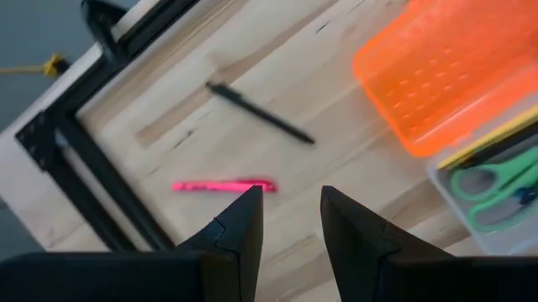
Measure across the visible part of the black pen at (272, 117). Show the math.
Real span ≈ 14.2 cm
Endpoints: (208, 82), (313, 139)
Apparent span = sqrt((313 - 208)^2 + (139 - 82)^2) = 119 px
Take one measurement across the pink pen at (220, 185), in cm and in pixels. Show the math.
Real span ≈ 13.5 cm
Endpoints: (172, 185), (276, 185)
Apparent span = 276 - 172 = 104 px
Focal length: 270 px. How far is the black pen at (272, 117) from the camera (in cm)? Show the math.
Depth = focal length * real span / apparent span = 270 * 14.2 / 119 = 32.2 cm
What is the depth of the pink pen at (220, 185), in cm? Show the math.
Depth = focal length * real span / apparent span = 270 * 13.5 / 104 = 35.0 cm
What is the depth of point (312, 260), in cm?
35.2
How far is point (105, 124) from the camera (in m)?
0.354
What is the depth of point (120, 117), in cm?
34.9
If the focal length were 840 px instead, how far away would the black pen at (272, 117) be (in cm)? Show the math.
Depth = focal length * real span / apparent span = 840 * 14.2 / 119 = 100.2 cm
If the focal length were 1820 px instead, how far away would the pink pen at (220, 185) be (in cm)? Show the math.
Depth = focal length * real span / apparent span = 1820 * 13.5 / 104 = 236.2 cm
